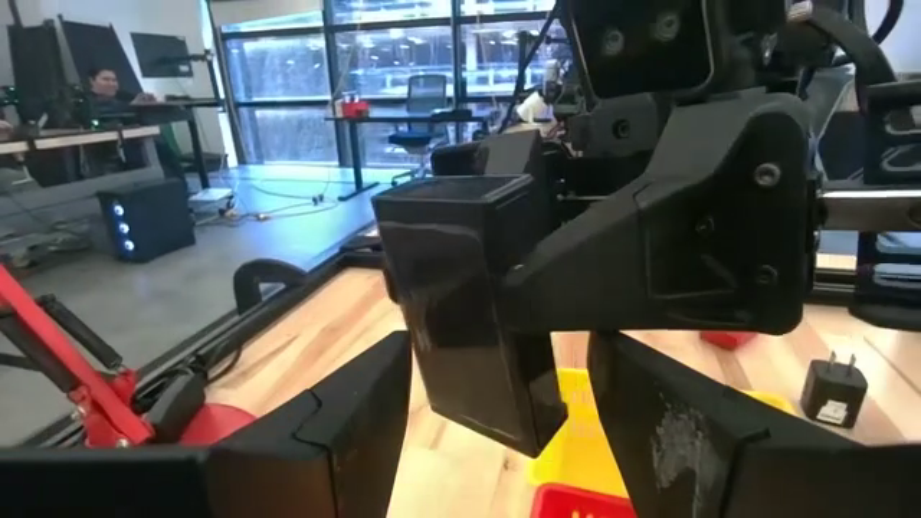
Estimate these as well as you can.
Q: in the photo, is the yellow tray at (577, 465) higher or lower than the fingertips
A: lower
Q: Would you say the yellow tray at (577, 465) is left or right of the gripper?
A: right
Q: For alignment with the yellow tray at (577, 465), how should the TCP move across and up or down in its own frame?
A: right: 6.8 cm / down: 18.5 cm
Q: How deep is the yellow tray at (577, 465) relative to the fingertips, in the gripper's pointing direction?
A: around 15.7 cm
